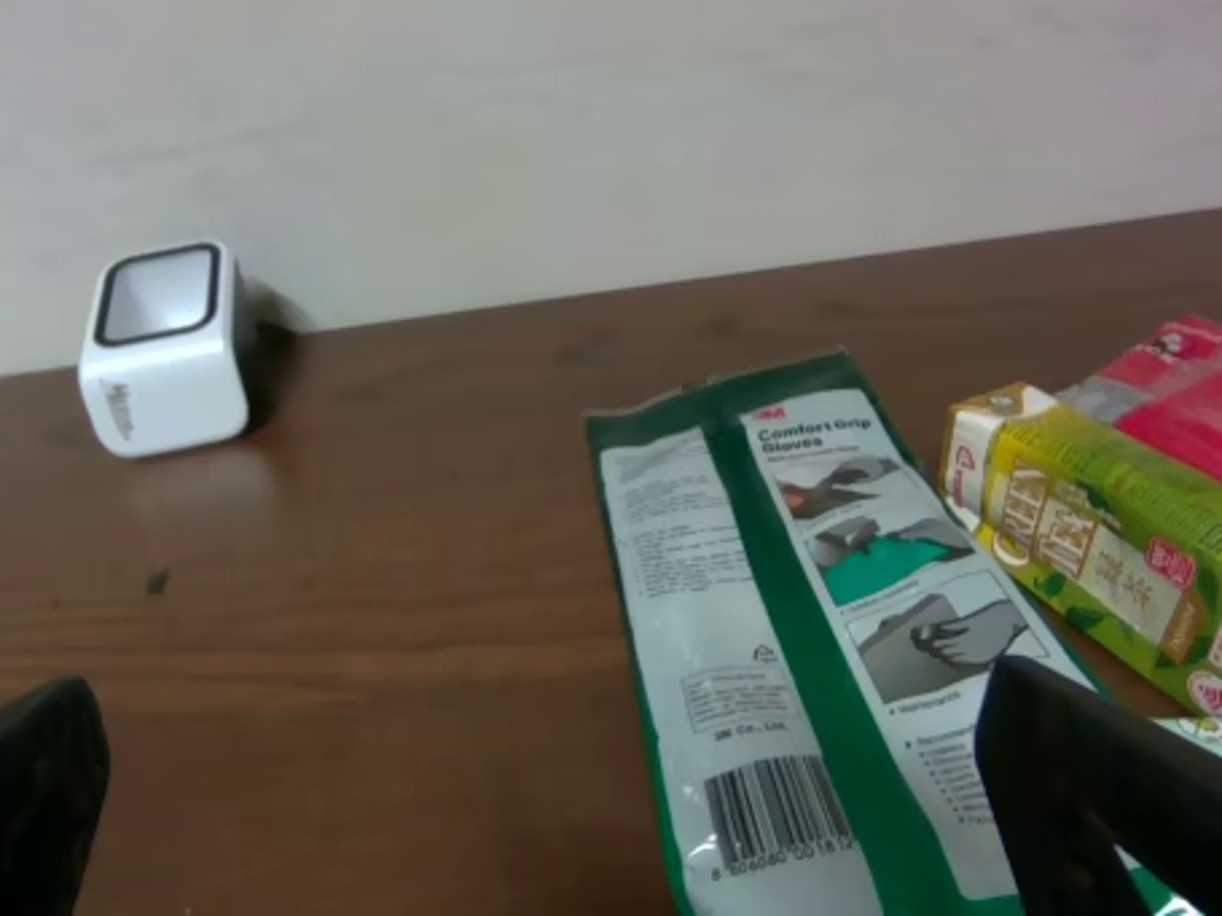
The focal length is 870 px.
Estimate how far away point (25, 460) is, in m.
0.53
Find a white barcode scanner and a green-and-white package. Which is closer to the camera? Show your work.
White barcode scanner: pixel (170, 312), depth ≈ 50.6 cm
Green-and-white package: pixel (828, 616), depth ≈ 30.7 cm
Depths: 30.7 < 50.6
Closer: green-and-white package
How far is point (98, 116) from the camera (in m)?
0.55
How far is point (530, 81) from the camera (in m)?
0.54
